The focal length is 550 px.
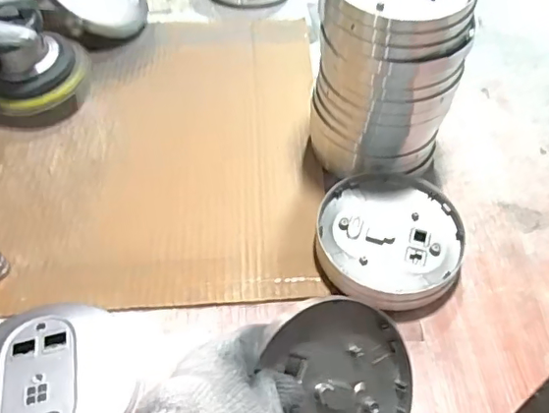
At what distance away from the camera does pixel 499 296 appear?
48.9 cm

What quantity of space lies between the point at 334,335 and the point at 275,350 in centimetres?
4.8

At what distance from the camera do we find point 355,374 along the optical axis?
40.4 cm

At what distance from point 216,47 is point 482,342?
47.4 centimetres

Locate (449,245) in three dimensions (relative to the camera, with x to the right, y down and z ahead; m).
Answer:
(0.162, 0.036, 0.498)

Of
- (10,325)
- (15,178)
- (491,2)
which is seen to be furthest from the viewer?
(491,2)

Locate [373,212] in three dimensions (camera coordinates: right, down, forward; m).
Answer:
(0.096, 0.006, 0.522)

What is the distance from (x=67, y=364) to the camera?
0.417 meters

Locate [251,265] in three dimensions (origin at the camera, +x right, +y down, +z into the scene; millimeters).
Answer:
(-20, 54, 505)

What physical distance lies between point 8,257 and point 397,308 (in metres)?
0.350

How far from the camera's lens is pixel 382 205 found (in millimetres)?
527

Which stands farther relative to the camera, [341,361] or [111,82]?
[111,82]

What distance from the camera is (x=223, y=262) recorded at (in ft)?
1.666

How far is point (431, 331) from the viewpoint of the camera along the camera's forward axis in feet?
1.537

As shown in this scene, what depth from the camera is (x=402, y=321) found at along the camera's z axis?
0.475m

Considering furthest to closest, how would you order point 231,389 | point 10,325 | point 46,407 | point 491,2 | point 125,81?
point 491,2, point 125,81, point 10,325, point 46,407, point 231,389

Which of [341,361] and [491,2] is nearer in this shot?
[341,361]

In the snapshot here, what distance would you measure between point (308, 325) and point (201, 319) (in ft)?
0.403

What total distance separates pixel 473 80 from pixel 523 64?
8.7cm

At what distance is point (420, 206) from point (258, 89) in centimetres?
24.7

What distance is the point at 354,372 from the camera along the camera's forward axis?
40.3cm

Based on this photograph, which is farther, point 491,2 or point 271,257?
point 491,2

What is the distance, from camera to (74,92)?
0.640m
